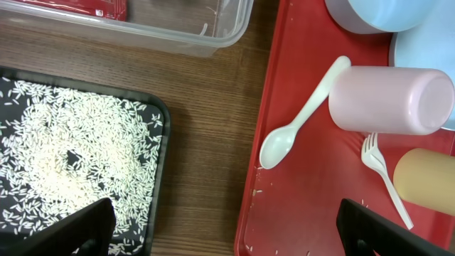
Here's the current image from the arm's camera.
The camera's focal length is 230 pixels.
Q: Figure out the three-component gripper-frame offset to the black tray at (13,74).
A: 19.8 centimetres to the left / 2.4 centimetres up / 14.1 centimetres forward
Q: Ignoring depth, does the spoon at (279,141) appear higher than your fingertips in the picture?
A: yes
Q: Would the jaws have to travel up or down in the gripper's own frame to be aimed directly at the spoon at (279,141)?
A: down
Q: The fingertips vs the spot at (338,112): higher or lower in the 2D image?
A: lower
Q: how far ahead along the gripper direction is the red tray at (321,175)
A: 15.8 centimetres
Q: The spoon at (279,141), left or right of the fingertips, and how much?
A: 5.8 centimetres to the right
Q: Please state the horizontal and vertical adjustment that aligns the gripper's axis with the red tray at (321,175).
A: 11.6 centimetres to the right / 10.3 centimetres down
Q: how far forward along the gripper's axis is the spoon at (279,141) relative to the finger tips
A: 15.8 centimetres
